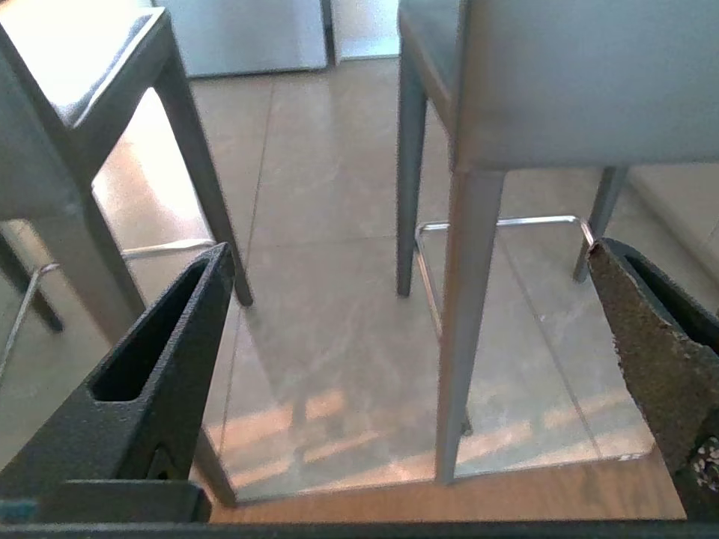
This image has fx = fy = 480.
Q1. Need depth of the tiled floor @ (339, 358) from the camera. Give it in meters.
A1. 0.903m.

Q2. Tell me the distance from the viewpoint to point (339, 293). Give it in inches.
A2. 40.7in.

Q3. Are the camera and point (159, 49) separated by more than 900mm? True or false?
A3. False.

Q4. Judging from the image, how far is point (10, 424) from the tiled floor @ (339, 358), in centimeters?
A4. 56.8cm.

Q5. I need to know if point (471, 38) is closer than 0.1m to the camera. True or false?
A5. False.

